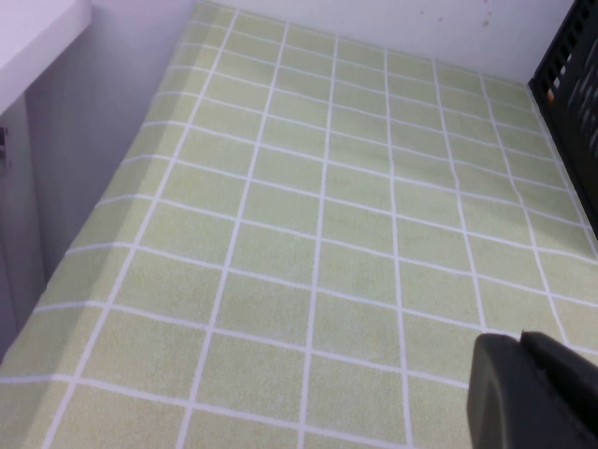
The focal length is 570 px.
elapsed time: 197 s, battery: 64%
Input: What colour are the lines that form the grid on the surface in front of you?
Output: The grid lines are a pale whitish lilac.
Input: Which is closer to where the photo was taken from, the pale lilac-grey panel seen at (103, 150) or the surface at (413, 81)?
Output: The surface at (413, 81).
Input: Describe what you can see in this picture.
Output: A pale green surface marked with a light grid fills most of the view, with a pale wall behind it, a white ledge at the left, a dark object at the upper right and a dark gripper part at the lower right.
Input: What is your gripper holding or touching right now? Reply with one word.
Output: Nothing
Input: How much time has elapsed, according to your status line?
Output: 197 seconds
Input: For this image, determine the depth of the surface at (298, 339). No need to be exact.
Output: 27 cm.
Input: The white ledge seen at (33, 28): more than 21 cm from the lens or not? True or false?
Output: True.
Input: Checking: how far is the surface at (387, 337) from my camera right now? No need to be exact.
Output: 28 cm.
